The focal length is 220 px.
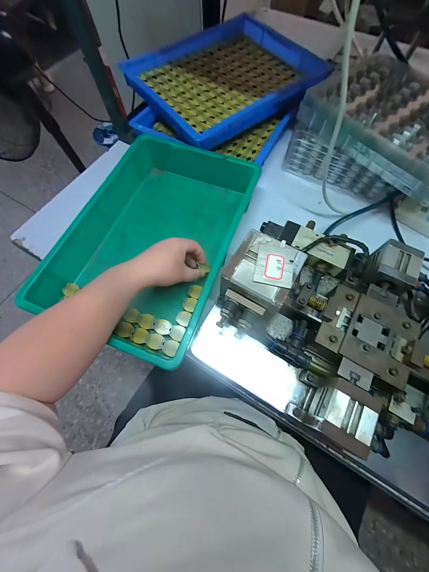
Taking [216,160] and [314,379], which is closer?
[314,379]

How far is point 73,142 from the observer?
1.745 metres

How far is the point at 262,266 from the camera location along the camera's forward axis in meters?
0.299

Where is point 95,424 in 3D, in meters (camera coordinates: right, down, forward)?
(-0.534, 0.622, 0.987)

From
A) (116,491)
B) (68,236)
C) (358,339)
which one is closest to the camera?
(116,491)

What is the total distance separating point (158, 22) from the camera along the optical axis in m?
0.594

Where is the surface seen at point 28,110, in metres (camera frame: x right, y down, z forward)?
(-0.645, -0.607, 0.762)

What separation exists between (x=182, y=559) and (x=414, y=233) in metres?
0.622

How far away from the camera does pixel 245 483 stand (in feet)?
0.623

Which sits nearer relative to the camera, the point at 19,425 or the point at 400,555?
the point at 19,425

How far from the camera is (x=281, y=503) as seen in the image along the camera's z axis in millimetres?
183

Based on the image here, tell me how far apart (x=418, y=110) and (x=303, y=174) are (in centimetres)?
22.3

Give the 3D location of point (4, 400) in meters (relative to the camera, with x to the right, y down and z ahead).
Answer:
(-0.195, 0.106, 0.204)

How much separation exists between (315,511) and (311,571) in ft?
0.137

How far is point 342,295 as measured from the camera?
32.5 centimetres

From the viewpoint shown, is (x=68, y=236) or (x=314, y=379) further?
(x=68, y=236)

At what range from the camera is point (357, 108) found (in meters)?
0.435

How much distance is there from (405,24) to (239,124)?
501 millimetres

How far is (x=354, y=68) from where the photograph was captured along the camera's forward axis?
48.1cm

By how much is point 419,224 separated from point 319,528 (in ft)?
1.833

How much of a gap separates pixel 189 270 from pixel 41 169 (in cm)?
171.6

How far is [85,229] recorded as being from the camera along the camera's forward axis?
0.426 metres

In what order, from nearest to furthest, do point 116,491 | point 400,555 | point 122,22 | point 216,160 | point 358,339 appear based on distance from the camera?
point 116,491
point 358,339
point 216,160
point 122,22
point 400,555
